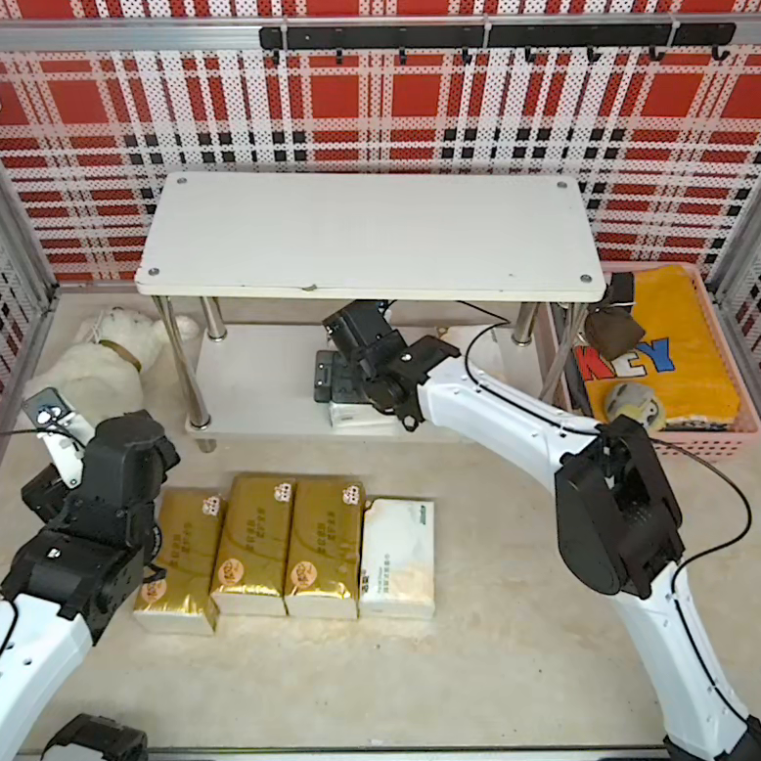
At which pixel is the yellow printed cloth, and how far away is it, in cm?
(681, 354), 104.1 cm
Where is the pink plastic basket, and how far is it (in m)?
(658, 349), 1.050 m
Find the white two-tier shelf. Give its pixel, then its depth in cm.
(489, 289), 75.1 cm
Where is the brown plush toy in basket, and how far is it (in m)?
(610, 329), 1.047 m
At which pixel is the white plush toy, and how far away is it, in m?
(102, 378), 0.994 m
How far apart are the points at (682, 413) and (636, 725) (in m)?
0.401
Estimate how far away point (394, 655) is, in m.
0.852
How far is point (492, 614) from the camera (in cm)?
88.2
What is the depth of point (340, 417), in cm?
95.8
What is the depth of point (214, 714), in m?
0.813
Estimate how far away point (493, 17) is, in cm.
91.4
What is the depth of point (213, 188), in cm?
86.7
